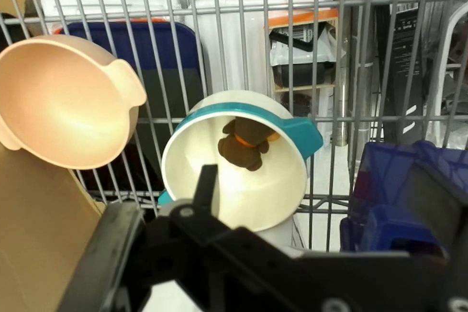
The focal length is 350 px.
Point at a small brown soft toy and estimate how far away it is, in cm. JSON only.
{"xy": [241, 147], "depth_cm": 31.3}
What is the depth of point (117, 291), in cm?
8.2
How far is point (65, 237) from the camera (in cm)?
37.2
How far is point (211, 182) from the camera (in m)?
0.135
